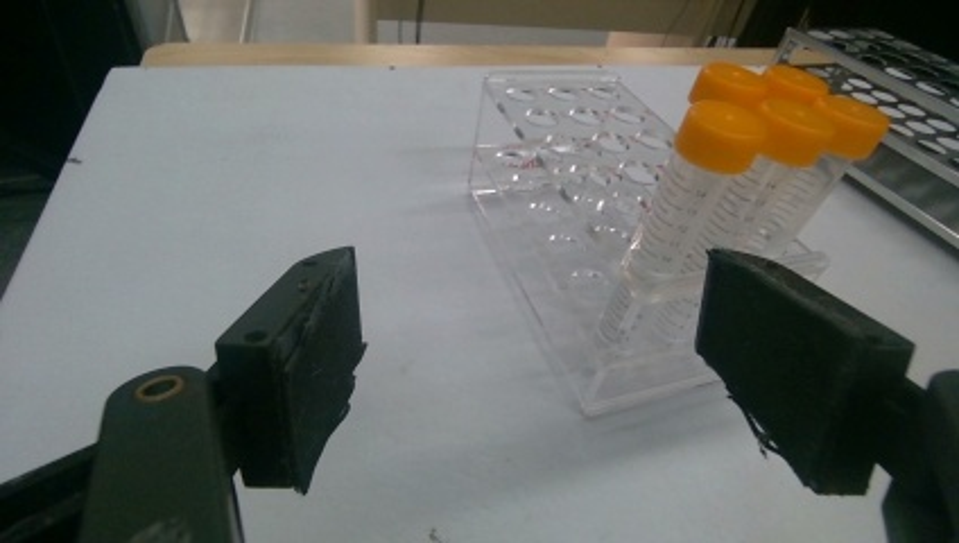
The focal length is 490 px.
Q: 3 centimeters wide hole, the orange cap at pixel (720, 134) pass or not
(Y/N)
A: Y
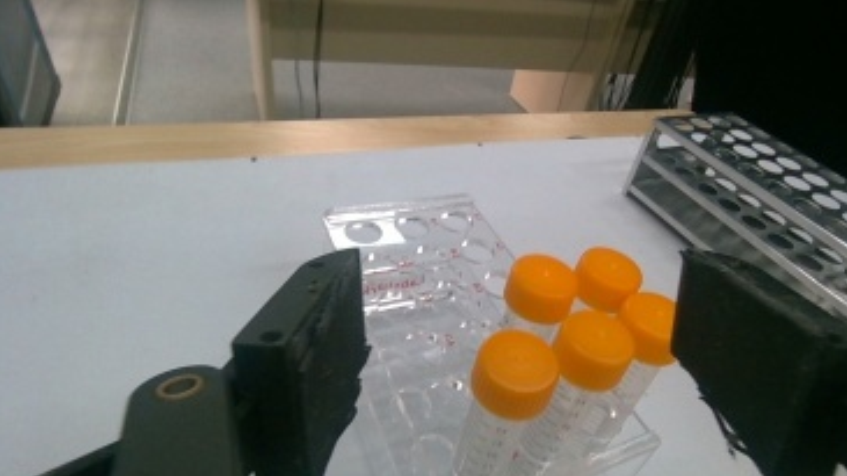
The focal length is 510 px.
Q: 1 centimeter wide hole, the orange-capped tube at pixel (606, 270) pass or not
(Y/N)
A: N
